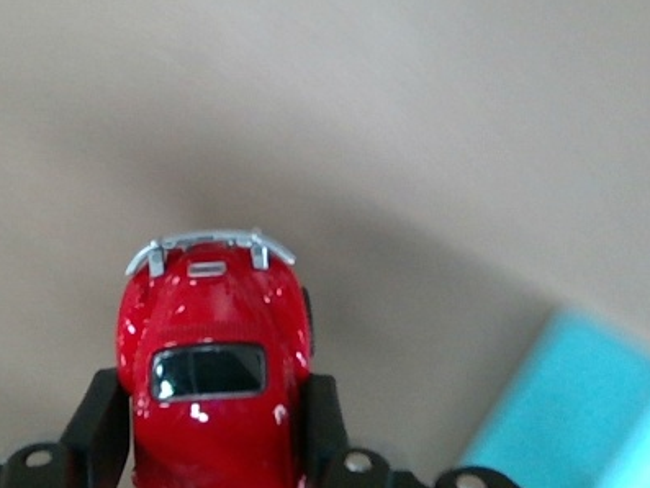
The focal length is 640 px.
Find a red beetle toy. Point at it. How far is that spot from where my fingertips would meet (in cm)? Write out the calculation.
Where the fingertips would meet: at (219, 410), depth ≈ 16.4 cm
Red beetle toy: at (215, 320), depth ≈ 13.9 cm
Forward = object depth - fingertip depth = 13.9 - 16.4 = -2.5 cm
Right of the fingertips ≈ 0.1 cm
Down from the fingertips ≈ -2.9 cm
Distance = sqrt(forward^2 + right^2 + down^2) = sqrt((-2.5)^2 + 0.1^2 + (-2.9)^2) = 3.8 cm
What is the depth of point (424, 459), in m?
0.322
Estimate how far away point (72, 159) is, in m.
0.307
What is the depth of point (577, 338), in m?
0.312
